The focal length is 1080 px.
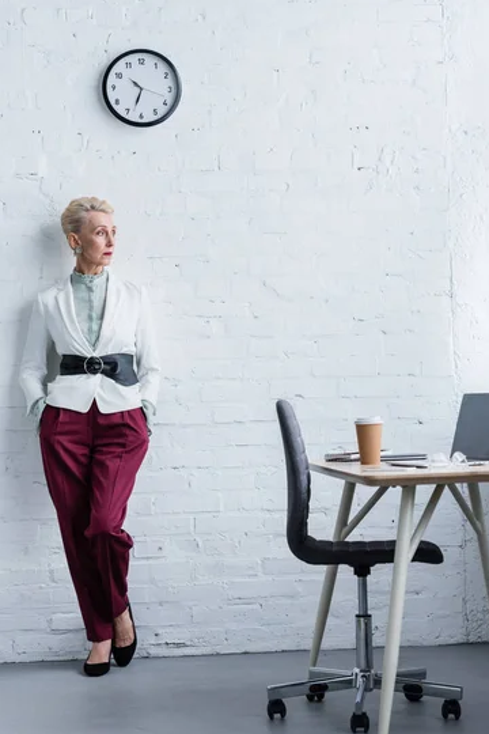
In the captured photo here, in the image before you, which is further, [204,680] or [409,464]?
[204,680]

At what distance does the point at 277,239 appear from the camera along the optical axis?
4461mm

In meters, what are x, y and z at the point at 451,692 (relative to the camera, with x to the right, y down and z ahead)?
(0.63, 0.99, 3.30)

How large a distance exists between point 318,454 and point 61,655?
4.27 feet

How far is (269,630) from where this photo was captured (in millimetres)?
4391

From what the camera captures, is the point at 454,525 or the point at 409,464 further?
the point at 454,525

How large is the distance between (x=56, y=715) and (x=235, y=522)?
1178 millimetres

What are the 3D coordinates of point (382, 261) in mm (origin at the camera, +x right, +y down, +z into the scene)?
(573, -438, 4500)

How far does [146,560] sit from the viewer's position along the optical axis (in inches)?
172

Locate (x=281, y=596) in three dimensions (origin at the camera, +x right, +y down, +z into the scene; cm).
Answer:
(15, 93, 441)

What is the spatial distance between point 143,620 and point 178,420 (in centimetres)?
81

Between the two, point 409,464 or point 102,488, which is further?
point 102,488

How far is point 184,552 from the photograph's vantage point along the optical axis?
4.39m

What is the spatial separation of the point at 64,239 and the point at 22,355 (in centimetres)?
50

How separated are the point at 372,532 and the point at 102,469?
3.75 feet

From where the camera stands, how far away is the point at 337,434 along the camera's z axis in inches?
175

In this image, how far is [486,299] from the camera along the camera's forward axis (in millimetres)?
4532

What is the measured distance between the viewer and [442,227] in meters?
4.53

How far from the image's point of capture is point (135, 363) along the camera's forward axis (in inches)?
172

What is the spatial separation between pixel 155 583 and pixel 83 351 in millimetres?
986

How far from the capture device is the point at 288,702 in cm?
356
